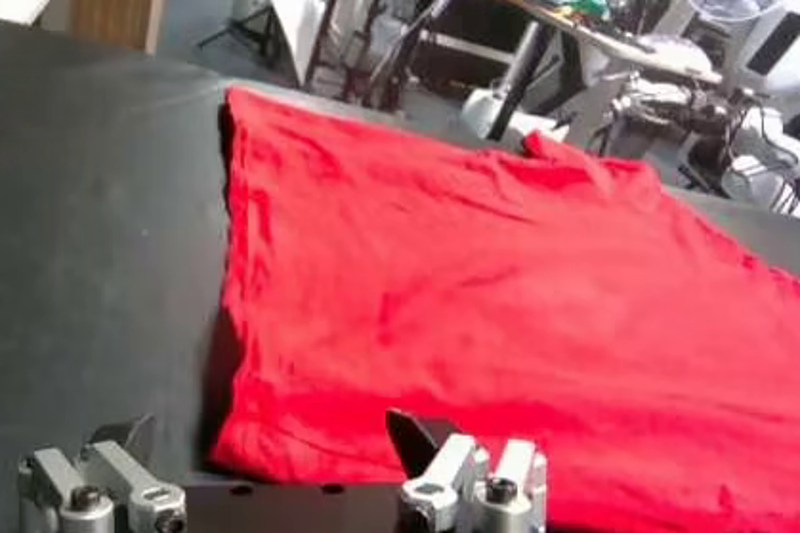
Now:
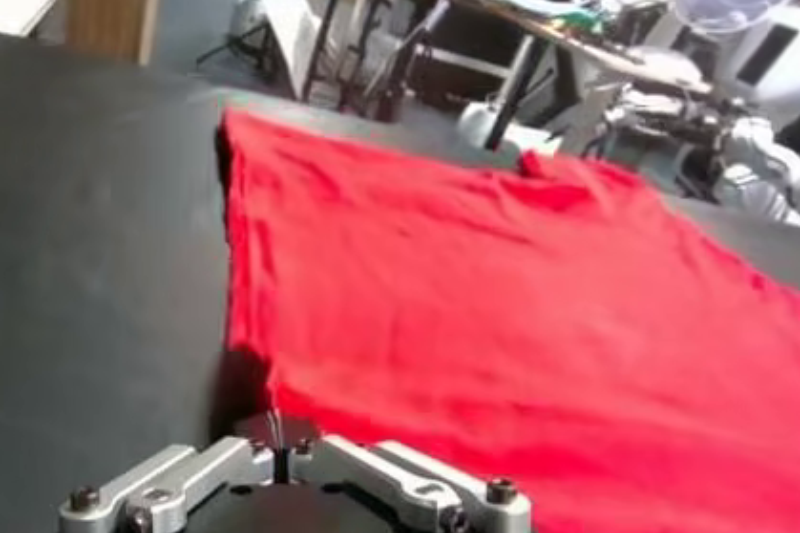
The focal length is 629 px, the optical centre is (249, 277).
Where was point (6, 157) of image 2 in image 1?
[18, 154]
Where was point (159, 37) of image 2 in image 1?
[164, 23]
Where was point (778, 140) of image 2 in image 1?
[787, 131]
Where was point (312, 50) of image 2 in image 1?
[315, 35]
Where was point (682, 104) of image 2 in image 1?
[691, 93]
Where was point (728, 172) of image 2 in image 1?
[736, 163]
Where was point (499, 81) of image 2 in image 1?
[503, 67]
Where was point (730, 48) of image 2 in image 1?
[741, 37]
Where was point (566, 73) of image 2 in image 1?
[572, 60]
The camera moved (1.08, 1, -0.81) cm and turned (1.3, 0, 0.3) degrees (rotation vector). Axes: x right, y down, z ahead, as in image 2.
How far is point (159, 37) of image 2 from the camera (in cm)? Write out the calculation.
In image 1: (164, 23)
Lens distortion: small
Corrected for the turn = (164, 23) rotated by (-1.3, 0, -0.3) degrees = (163, 40)
Shift in x = 163 - 159 = 4 px, too small to triangulate
Depth ≈ 349.4 cm
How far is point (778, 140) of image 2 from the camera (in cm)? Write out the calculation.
In image 1: (787, 131)
Lens distortion: small
Corrected for the turn = (787, 131) rotated by (-1.3, 0, -0.3) degrees = (784, 143)
Shift in x = 784 - 778 = 6 px, too small to triangulate
Depth ≈ 174.1 cm
